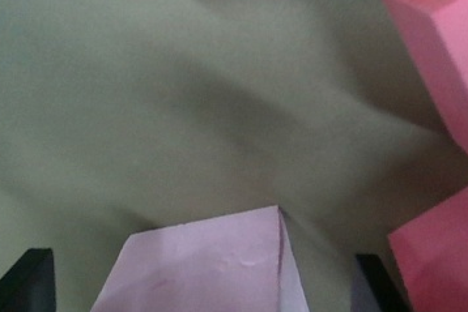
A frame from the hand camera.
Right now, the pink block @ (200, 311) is 2.6 cm from the gripper tips.
